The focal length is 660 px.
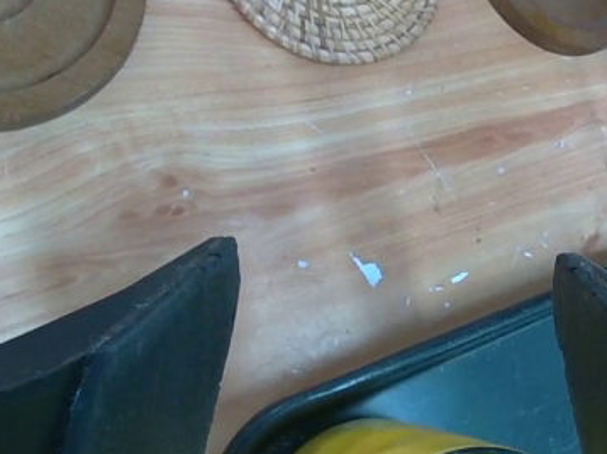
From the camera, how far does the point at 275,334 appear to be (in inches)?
9.98

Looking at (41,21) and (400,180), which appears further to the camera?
(400,180)

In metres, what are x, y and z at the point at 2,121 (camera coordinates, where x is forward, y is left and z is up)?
(0.225, 0.096, 0.035)

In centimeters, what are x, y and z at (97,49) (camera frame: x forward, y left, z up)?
(23.6, 7.0, 6.1)

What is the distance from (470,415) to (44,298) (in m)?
0.167

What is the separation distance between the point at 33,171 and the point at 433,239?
15.3 cm

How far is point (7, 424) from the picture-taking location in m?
0.069

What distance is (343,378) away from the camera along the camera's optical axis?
0.768 feet

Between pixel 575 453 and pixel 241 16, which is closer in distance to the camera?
pixel 241 16

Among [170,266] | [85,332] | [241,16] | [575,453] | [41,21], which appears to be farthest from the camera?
[575,453]

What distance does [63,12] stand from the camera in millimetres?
235

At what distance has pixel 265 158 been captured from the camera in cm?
26.0

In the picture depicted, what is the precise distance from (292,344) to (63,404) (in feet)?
0.586

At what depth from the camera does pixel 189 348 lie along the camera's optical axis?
12.2 centimetres

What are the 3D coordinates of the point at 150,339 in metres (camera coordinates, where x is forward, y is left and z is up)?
(0.103, 0.022, -0.017)

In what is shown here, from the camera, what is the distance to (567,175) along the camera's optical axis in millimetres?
304

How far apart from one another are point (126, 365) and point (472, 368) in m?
0.207

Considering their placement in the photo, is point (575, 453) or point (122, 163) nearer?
point (122, 163)

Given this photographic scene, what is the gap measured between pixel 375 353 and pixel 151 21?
0.503 feet

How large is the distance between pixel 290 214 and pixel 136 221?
0.185 ft

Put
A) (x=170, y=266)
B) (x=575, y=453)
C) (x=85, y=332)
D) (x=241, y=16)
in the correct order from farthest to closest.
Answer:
1. (x=575, y=453)
2. (x=241, y=16)
3. (x=170, y=266)
4. (x=85, y=332)

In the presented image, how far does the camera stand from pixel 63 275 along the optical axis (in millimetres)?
234

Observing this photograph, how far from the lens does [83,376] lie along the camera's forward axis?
0.275ft
